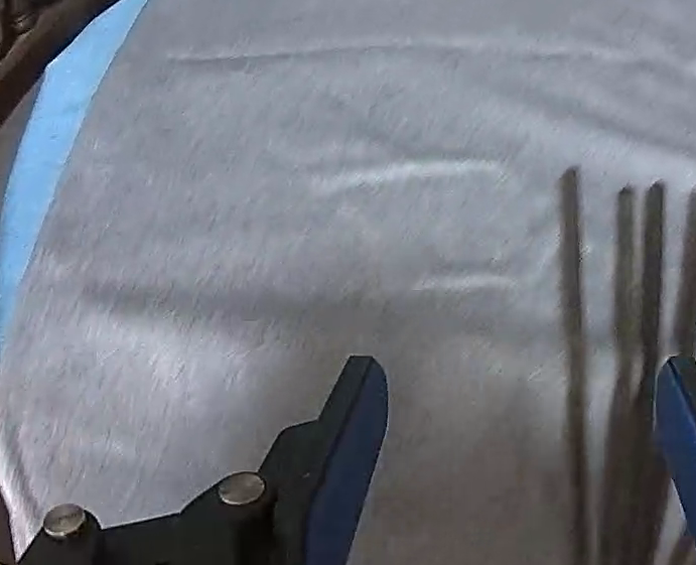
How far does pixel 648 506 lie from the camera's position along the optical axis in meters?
0.203

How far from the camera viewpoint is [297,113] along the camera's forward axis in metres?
0.342

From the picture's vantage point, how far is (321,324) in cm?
26.4

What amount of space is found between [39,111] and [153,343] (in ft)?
0.663

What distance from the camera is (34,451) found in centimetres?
23.5

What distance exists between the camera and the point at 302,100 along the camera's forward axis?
348mm

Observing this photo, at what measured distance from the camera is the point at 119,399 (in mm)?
250

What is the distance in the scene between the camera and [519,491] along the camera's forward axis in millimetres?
215

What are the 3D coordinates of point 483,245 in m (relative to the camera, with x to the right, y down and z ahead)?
(0.063, -0.017, 0.280)

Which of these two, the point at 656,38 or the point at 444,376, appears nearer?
the point at 444,376

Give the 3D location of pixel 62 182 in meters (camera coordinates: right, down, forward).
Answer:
(-0.166, -0.050, 0.324)

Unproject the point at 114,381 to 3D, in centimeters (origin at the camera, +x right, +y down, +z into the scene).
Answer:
(-10.3, 4.4, 25.5)

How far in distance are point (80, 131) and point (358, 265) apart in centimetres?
20.0

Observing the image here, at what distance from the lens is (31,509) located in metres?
0.218

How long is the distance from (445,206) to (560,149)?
7.5 cm

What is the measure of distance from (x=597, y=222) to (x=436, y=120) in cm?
10.7

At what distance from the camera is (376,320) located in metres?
0.263

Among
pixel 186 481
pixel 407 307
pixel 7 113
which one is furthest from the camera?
pixel 7 113

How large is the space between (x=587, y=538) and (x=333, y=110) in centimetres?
25.5

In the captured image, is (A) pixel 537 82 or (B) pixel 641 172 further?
(A) pixel 537 82

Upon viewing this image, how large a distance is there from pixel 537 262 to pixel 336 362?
101mm

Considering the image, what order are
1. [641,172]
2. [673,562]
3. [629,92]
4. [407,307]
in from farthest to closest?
1. [629,92]
2. [641,172]
3. [407,307]
4. [673,562]

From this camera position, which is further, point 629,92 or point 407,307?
point 629,92
